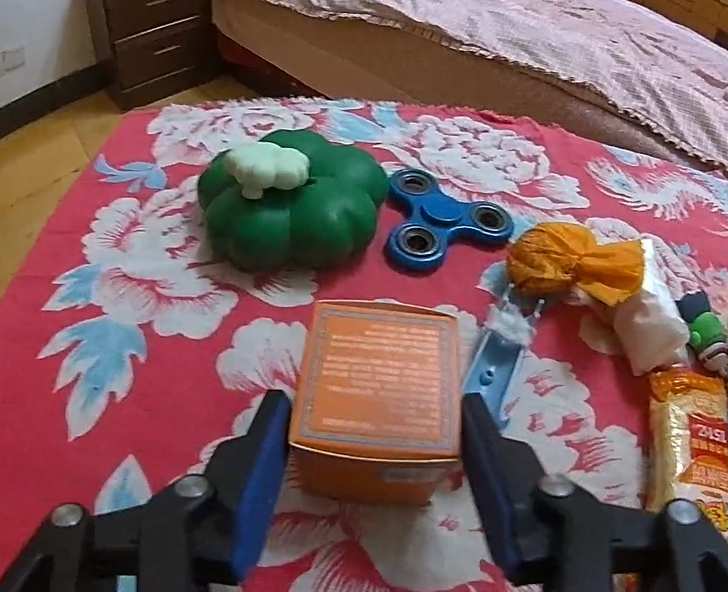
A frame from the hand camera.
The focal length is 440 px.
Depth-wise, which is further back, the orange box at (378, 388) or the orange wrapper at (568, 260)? The orange wrapper
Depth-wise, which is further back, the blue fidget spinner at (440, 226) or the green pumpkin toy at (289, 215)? The blue fidget spinner
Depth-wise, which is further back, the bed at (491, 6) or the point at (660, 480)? The bed at (491, 6)
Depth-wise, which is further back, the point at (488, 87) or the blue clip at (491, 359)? The point at (488, 87)
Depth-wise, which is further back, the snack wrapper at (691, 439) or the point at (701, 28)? The point at (701, 28)
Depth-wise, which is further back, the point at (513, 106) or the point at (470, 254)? The point at (513, 106)
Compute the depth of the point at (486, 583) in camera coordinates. 12.0 centimetres
